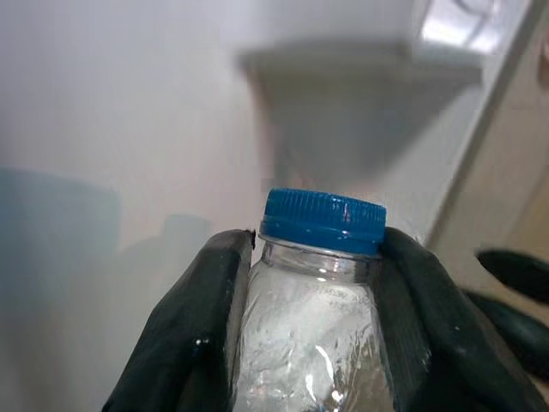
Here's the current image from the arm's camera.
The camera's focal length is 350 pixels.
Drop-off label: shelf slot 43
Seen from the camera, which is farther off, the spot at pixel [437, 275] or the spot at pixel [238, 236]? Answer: The spot at pixel [238, 236] is farther.
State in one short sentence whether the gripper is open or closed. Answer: The gripper is closed around an object.
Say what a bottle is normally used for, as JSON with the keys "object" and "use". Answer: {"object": "bottle", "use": "holding liquids"}
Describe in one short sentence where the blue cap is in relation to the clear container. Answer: The blue cap is on top of the clear container.
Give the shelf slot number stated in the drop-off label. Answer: Slot 43
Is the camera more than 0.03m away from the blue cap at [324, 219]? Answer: yes
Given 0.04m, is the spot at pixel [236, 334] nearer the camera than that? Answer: no
